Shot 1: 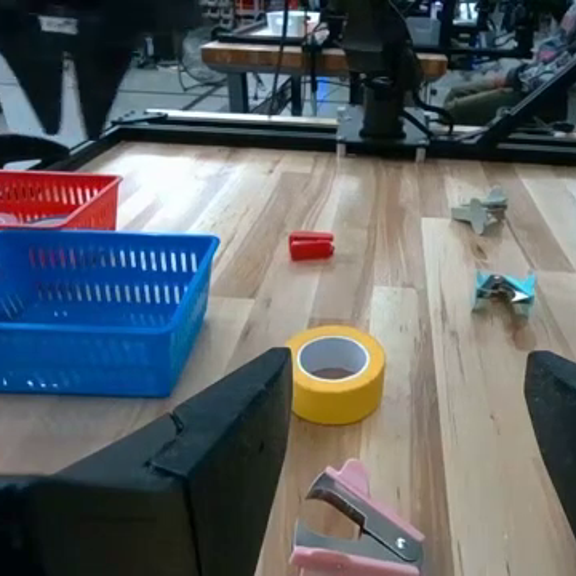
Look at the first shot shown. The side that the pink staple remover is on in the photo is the right.
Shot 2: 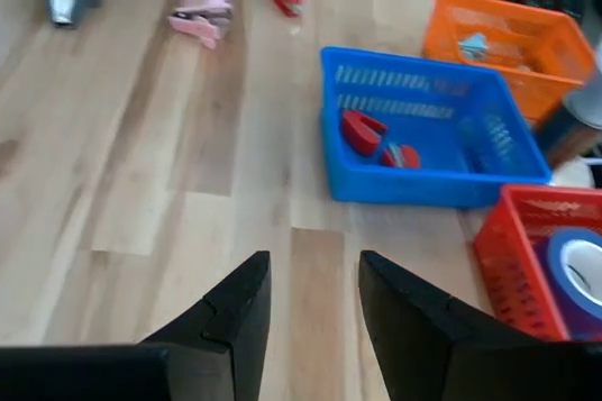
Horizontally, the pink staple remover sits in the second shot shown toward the left.
